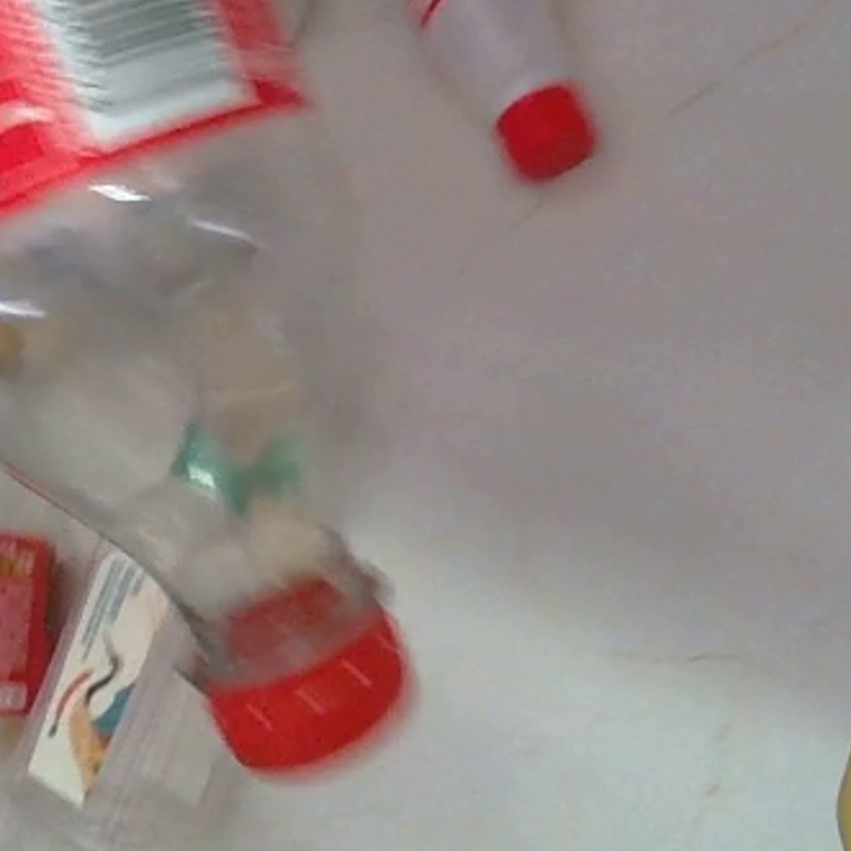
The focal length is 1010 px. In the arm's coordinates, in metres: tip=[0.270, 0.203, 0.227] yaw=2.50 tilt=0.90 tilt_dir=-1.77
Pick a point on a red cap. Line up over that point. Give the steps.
Red cap: pixel (548, 134)
Going straight down, the gripper lands at: (712, 751)
Offset right in the picture: about -0.027 m
Offset up in the picture: about 0.186 m
Picture right, in the arm's axes = (cos(yaw), sin(yaw)) = (cos(2.50), sin(2.50)) = (-0.801, 0.598)
Picture up, in the arm's axes = (-sin(yaw), cos(yaw)) = (-0.598, -0.801)
Move = offset right * picture right + offset up * picture up = -0.027 * (-0.801, 0.598) + 0.186 * (-0.598, -0.801) = (-0.090, -0.165) m
Goal = tip + move = (0.270, 0.203) + (-0.090, -0.165) = (0.180, 0.038) m
Length of the move = sqrt((-0.090)^2 + (-0.165)^2) = 0.188 m
Already lined up (within 0.02 m)? 0.188 >= 0.02, so no
